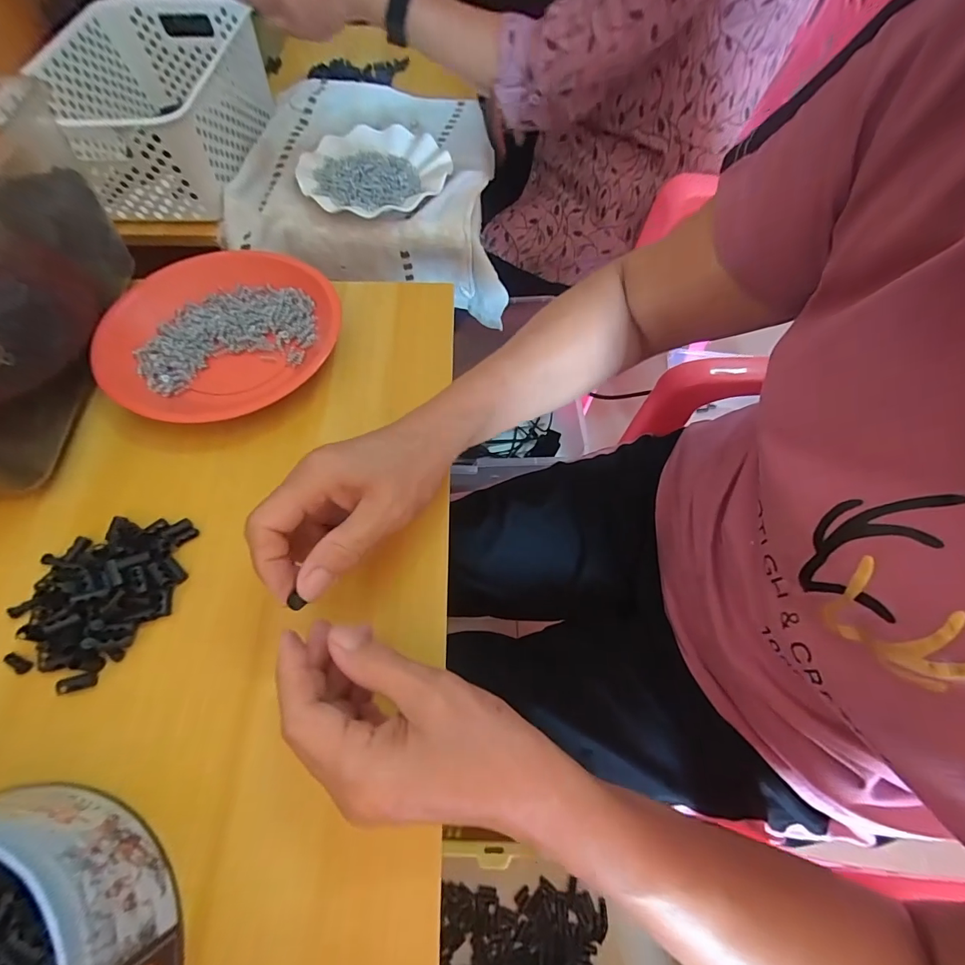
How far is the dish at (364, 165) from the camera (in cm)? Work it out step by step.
Edge pixels: (295, 173), (453, 169)
Actual size ≈ 20.0 cm
Size in the image = √((453 − 295)² + (173 − 169)²) = 158 px
Focal length ≈ 430 px
Depth = focal length × actual size ÷ size in the image = 430 × 20.0 ÷ 158 = 54.4 cm
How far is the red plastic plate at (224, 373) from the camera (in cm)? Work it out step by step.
Edge pixels: (90, 367), (340, 304)
Actual size ≈ 23.2 cm
Size in the image = √((340 − 90)² + (367 − 304)²) = 258 px
Depth = focal length × actual size ÷ size in the image = 430 × 23.2 ÷ 258 = 38.7 cm
